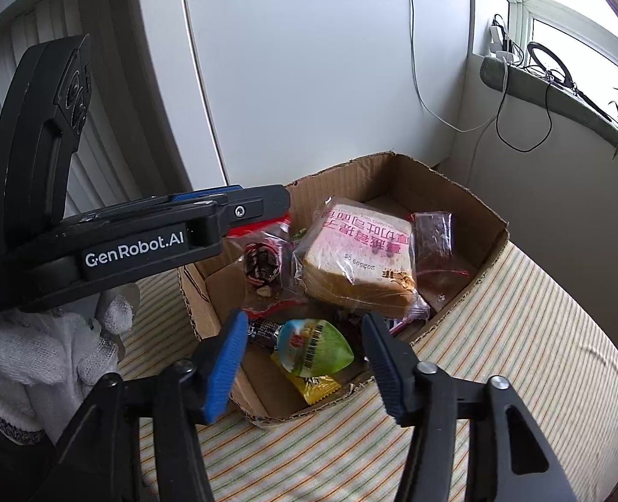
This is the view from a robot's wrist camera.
the white wall panel located at <322, 66> vs the striped cloth located at <513, 355>, which is further away
(A) the white wall panel
(B) the striped cloth
=> A
Estimate the depth separation of the open cardboard box located at <488, 245> relative to the green-lidded jelly cup located at <313, 346>.
(A) 8.1 centimetres
(B) 5.6 centimetres
=> B
Tell which is farther away: the spot at pixel <199, 437> or the spot at pixel <444, 349>.
(A) the spot at pixel <199, 437>
(B) the spot at pixel <444, 349>
=> B
Depth of the yellow packet located at <313, 386> from the viewer?
(A) 16.1 centimetres
(B) 9.1 centimetres
(C) 28.4 centimetres
=> A
Farther one, the spot at pixel <302, 24> or the spot at pixel <371, 431>?
(A) the spot at pixel <371, 431>
(B) the spot at pixel <302, 24>
=> B
Work out how far the striped cloth located at <513, 355> is from the white wall panel located at <322, 66>.
(A) 37.0 centimetres
(B) 153.5 centimetres
(C) 18.2 centimetres
(D) 75.4 centimetres
=> A
